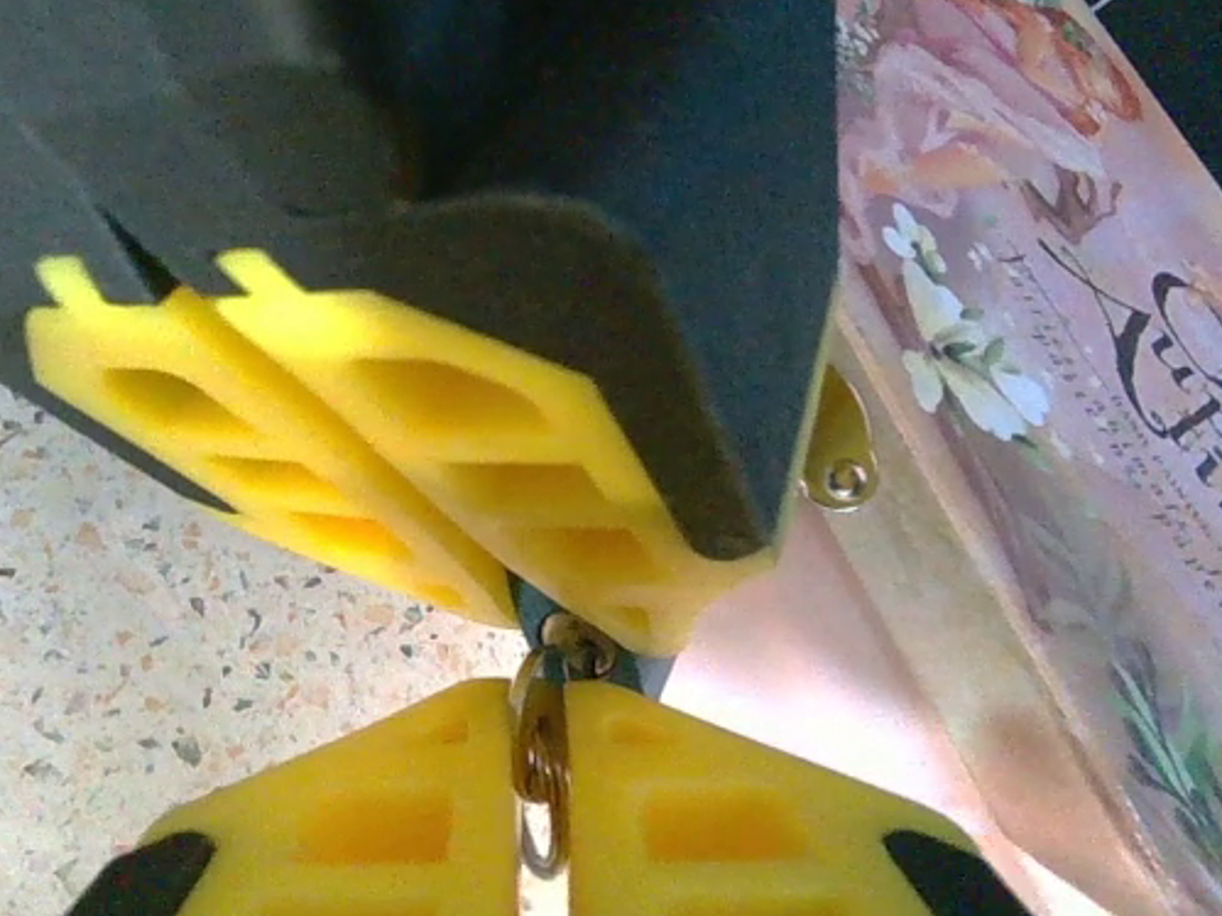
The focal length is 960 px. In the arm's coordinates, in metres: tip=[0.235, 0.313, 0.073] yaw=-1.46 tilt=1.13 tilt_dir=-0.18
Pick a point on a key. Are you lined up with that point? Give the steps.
Key: at (542, 755)
Going straight down, the gripper lands at: (542, 731)
Gap right in the image ≈ -0.009 m
Gap up in the image ≈ -0.006 m
Image right, in the arm's axes = (cos(yaw), sin(yaw)) = (cos(-1.46), sin(-1.46)) = (0.111, -0.994)
Image up, in the arm's axes = (-sin(yaw), cos(yaw)) = (0.994, 0.111)
Move = gap right × image right + gap up × image up = -0.009 × (0.111, -0.994) + (-0.006) × (0.994, 0.111) = (-0.007, 0.008) m
Target = tip + move = (0.235, 0.313) + (-0.007, 0.008) = (0.228, 0.321) m
Length of the move = √((-0.007)² + 0.008²) = 0.011 m
Lined up (within 0.02 m)? 0.011 < 0.02, so yes
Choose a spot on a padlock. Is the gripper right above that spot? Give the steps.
Padlock: at (628, 667)
Going straight down, the gripper lands at: (542, 731)
Gap right in the image ≈ 0.007 m
Gap up in the image ≈ 0.006 m
Image right, in the arm's axes = (cos(yaw), sin(yaw)) = (cos(-1.46), sin(-1.46)) = (0.111, -0.994)
Image up, in the arm's axes = (-sin(yaw), cos(yaw)) = (0.994, 0.111)
Move = gap right × image right + gap up × image up = 0.007 × (0.111, -0.994) + 0.006 × (0.994, 0.111) = (0.007, -0.006) m
Target = tip + move = (0.235, 0.313) + (0.007, -0.006) = (0.242, 0.307) m
Length of the move = √(0.007² + (-0.006)²) = 0.009 m
Lined up (within 0.02 m)? 0.009 < 0.02, so yes
